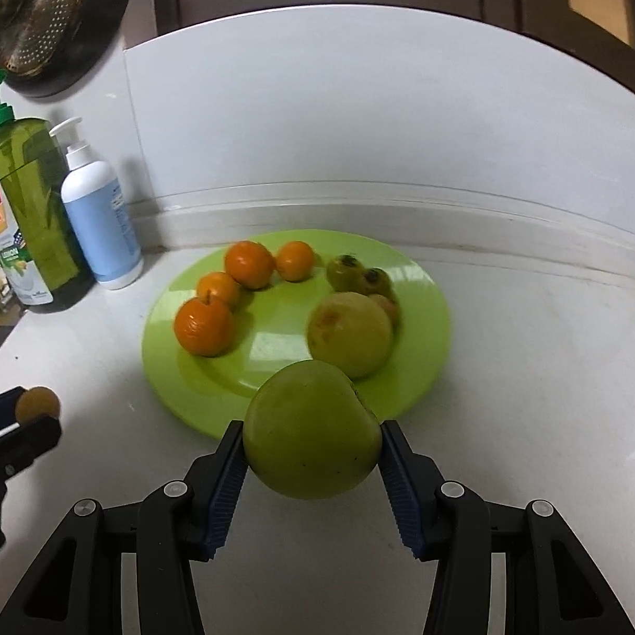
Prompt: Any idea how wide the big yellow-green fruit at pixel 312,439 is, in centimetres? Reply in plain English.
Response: I'd put it at 4.3 cm.

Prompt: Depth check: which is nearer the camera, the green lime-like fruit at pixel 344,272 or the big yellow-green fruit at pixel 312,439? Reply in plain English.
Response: The big yellow-green fruit is closer.

